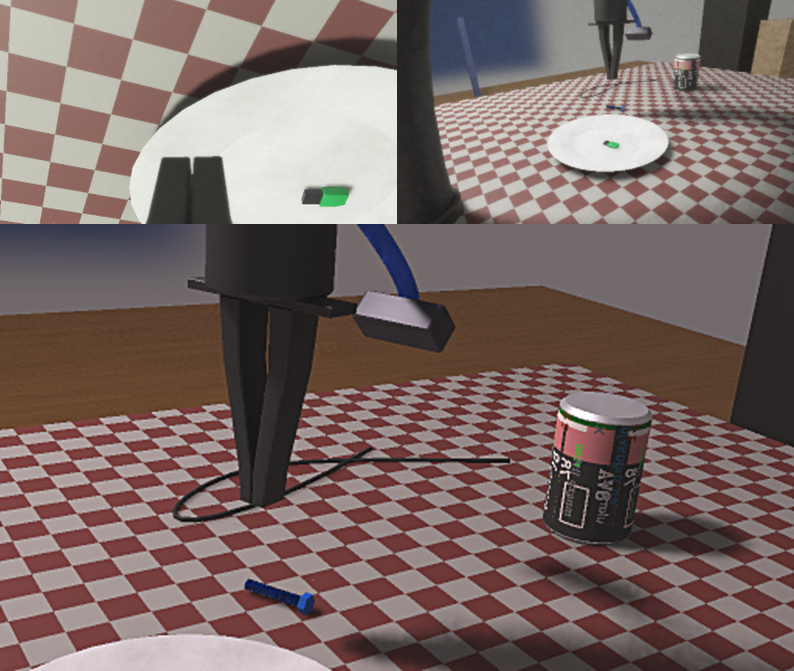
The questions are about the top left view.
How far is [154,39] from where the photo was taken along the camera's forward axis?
218 mm

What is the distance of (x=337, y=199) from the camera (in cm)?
29.9

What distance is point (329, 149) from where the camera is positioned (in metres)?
0.272

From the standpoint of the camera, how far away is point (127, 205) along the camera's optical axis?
325mm

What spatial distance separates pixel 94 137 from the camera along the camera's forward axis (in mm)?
271

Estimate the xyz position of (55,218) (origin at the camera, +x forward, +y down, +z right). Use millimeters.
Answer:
(337, 77, -104)

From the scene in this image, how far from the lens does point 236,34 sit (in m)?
0.216

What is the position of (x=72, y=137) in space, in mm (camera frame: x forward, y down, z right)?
(270, 14, -74)

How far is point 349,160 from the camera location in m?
0.280

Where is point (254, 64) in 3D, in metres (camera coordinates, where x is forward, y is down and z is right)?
(0.229, -0.024, 0.028)

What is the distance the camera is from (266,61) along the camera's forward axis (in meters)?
0.227

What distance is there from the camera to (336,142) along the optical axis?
10.50 inches
